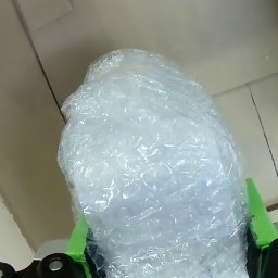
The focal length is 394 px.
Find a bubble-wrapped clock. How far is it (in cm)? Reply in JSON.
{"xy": [152, 193], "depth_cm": 11.6}
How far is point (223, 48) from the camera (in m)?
0.243
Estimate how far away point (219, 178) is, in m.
0.120
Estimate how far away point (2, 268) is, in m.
0.100
